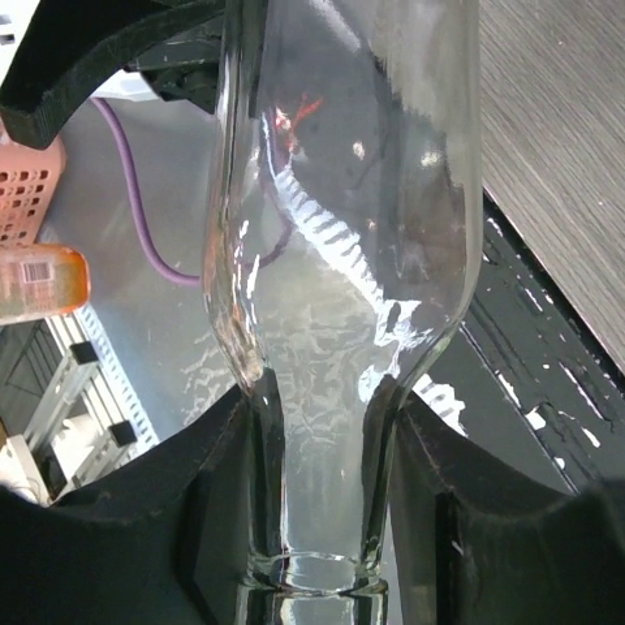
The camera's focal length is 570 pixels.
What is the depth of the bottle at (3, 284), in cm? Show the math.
Real size ≈ 8.2 cm
Opposite edges: (1, 247), (7, 323)
Size in the image = √((7 - 1)² + (323 - 247)²) = 76 px
Distance from the camera = focal length × real size / size in the image = 570 × 8.2 / 76 = 61.5 cm
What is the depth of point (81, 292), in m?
0.67
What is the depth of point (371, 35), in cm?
9.9
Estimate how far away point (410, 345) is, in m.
0.11
